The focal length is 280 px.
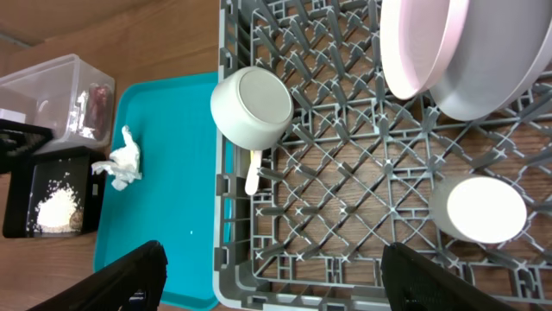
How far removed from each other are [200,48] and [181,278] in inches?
17.34

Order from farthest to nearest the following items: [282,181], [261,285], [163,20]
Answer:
[163,20], [282,181], [261,285]

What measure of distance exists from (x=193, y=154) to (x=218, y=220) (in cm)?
19.6

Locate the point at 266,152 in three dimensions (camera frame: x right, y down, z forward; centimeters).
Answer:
(-1.2, -0.3, 44.6)

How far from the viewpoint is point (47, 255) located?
24.72 inches

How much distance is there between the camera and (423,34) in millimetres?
325

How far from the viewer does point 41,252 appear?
637mm

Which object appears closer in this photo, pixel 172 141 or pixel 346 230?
pixel 346 230

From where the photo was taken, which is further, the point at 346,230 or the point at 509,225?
the point at 346,230

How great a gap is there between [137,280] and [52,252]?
2.430ft

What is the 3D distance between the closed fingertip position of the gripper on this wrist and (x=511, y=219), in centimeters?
24.5

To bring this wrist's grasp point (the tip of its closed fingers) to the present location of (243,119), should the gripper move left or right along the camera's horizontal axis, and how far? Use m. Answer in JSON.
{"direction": "left", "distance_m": 0.037}

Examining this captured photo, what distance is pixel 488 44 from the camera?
11.06 inches

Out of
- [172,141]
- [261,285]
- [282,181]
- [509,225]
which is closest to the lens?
[509,225]

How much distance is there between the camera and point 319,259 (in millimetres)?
398

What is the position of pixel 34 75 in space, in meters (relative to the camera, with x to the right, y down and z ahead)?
(-0.560, -0.184, 0.648)

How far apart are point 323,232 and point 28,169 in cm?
74.5

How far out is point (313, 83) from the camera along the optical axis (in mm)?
453

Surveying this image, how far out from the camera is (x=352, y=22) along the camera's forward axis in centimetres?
43.2

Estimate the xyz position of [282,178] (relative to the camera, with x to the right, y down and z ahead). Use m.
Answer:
(0.014, 0.037, 0.430)

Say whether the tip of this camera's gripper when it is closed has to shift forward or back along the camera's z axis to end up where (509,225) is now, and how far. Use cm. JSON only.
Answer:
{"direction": "forward", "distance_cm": 13.9}

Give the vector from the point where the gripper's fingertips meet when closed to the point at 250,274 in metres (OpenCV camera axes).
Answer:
(-0.034, 0.142, 0.317)

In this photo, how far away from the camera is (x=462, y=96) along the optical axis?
31.7cm

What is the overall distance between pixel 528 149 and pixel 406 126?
13.6 centimetres

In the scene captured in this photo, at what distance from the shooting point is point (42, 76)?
2.137 ft

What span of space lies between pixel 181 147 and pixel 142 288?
48.1 cm

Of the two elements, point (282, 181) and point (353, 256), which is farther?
point (282, 181)
